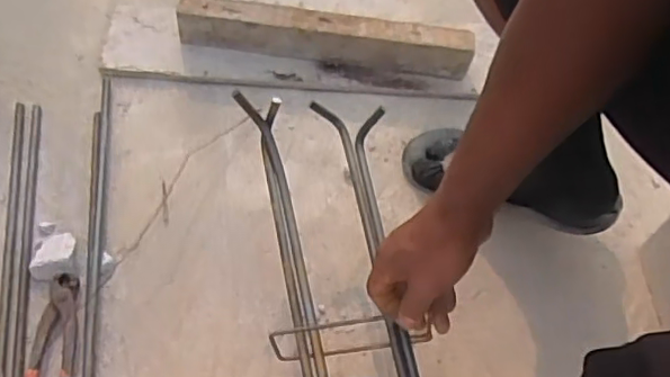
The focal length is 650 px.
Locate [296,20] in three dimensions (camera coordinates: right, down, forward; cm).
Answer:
(-5.2, -22.5, 89.3)

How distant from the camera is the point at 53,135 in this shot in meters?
0.849

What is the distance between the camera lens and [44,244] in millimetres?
739

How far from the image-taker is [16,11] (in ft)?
3.166

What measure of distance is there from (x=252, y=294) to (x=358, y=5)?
525mm

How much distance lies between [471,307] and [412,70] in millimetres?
347

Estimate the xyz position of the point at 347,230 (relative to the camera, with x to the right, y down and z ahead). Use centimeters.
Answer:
(1.6, 5.3, 82.0)

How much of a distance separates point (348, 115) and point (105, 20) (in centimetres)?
38.6

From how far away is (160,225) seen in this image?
2.573 ft

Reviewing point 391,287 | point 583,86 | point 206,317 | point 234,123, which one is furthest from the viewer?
point 234,123

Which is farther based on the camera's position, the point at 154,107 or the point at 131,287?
the point at 154,107

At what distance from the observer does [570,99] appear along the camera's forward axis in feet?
1.382

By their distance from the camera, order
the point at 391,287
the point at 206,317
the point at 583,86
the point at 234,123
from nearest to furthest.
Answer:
the point at 583,86
the point at 391,287
the point at 206,317
the point at 234,123

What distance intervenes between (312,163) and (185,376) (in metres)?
0.308

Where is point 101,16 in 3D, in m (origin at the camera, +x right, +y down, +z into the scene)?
(-0.341, -0.251, 0.970)

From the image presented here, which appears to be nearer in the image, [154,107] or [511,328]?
[511,328]

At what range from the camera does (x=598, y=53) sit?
15.55 inches

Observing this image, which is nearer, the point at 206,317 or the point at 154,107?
the point at 206,317

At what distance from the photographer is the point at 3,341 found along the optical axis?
691 mm

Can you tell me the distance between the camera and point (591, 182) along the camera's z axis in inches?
28.44

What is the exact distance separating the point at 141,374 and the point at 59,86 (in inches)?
17.33

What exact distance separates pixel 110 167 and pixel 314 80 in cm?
29.6

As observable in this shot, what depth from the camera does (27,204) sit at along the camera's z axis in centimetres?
79.0
